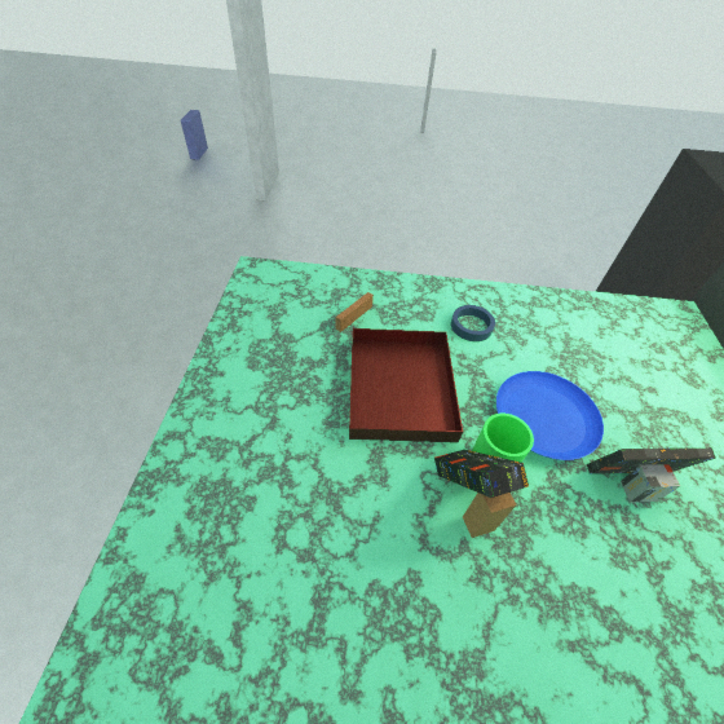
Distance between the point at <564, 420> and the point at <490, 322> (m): 0.269
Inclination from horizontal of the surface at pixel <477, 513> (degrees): 90
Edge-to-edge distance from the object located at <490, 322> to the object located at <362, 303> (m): 0.190
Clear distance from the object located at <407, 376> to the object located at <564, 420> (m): 0.079
